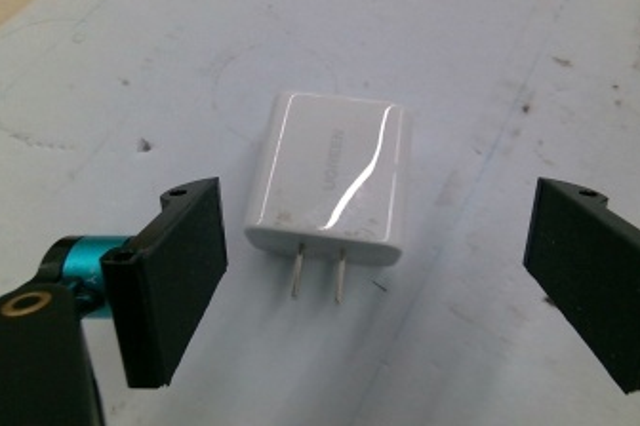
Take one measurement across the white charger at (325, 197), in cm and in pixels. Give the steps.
Physical span ≈ 4.3 cm
Edge pixels: (255, 190), (404, 206)
Span in the image = √((404 - 255)² + (206 - 190)²) = 150 px
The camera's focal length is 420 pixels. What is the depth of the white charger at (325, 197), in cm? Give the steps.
Distance from the camera = focal length × physical span / span in the image = 420 × 4.3 / 150 = 12.0 cm
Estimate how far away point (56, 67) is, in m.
0.168
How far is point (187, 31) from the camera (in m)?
0.177
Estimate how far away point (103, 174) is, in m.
0.150
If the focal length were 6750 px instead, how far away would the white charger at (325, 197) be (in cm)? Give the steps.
Distance from the camera = focal length × physical span / span in the image = 6750 × 4.3 / 150 = 193.5 cm
